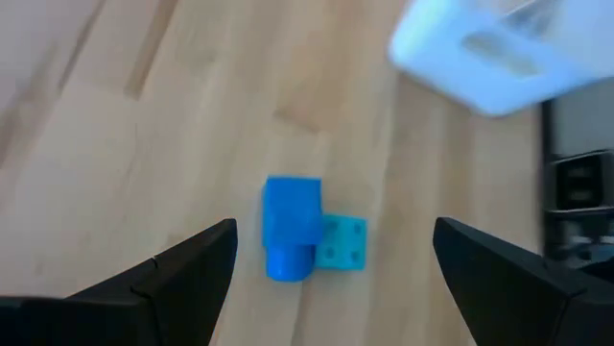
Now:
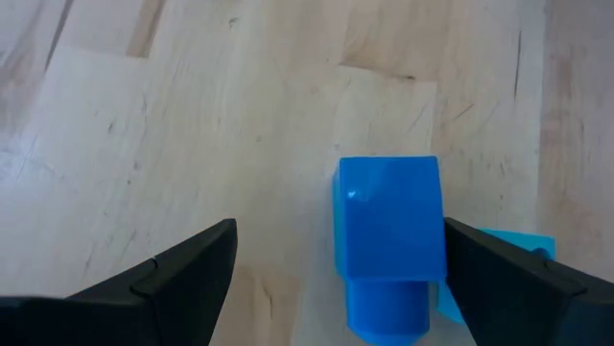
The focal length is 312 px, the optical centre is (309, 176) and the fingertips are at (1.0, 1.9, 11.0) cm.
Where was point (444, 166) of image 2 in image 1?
[330, 183]
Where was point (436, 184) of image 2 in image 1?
[319, 194]
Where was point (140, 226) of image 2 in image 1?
[131, 212]
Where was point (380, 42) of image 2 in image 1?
[299, 106]
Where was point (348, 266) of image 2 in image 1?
[270, 238]
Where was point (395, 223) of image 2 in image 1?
[296, 215]
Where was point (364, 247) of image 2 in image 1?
[279, 227]
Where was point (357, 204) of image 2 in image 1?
[276, 205]
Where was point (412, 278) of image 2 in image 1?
[304, 243]
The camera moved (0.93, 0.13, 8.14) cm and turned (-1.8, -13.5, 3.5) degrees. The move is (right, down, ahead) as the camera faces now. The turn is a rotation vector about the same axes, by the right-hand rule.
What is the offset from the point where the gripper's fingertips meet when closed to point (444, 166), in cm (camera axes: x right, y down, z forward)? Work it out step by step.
Match in image 1: (330, 183)
Lens distortion: small
Corrected for the turn = (330, 183) rotated by (1.8, 13.5, -3.5) degrees = (407, 170)
Shift in x = 407 - 444 = -37 px
Pixels from centre = 407 - 309 = 98 px
Depth = (focal length * move right - pixels from centre * move ahead) / shift = (312 * 0.93 - 98 * 8.14) / (-37) = (290.16 - 797.72) / (-37) = -507.56 / (-37) = 13.7 cm
Right of the camera = (x - centre x) * depth / focal length = (444 - 309) * 13.7 / 312 = 5.9 cm
Down from the camera = (y - centre y) * depth / focal length = (166 - 176) * 13.7 / 312 = -0.4 cm
From the fingertips = (right, down, depth) - fingertips = (5.9, -0.4, 13.7) - (1.0, 1.9, 11.0) = (4.9, -2.3, 2.7) cm
Between the fingers? no
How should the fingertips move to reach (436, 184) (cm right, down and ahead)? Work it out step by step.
Match in image 1: (319, 194)
Lens distortion: small
Corrected for the turn = (319, 194) rotated by (1.8, 13.5, -3.5) degrees = (395, 182)
Shift in x = 395 - 436 = -41 px
Pixels from centre = 395 - 309 = 86 px
Depth = (focal length * move right - pixels from centre * move ahead) / shift = (312 * 0.93 - 86 * 8.14) / (-41) = (290.16 - 700.04) / (-41) = -409.88 / (-41) = 10.0 cm
Right of the camera = (x - centre x) * depth / focal length = (436 - 309) * 10.0 / 312 = 4.1 cm
Down from the camera = (y - centre y) * depth / focal length = (184 - 176) * 10.0 / 312 = 0.3 cm
From the fingertips = (right, down, depth) - fingertips = (4.1, 0.3, 10.0) - (1.0, 1.9, 11.0) = (3.1, -1.6, -1.0) cm
Between the fingers? no
